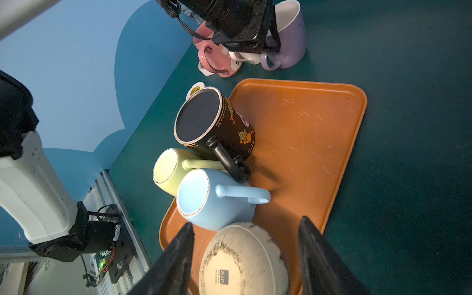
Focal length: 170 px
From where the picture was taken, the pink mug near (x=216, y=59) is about 40.7 cm away.
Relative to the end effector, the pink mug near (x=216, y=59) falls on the left.
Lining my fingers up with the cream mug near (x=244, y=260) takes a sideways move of 0.8 cm right.
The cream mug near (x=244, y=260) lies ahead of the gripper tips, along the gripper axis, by 3.5 cm.
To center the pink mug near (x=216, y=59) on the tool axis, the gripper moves 5.2 cm left and 6.8 cm up.
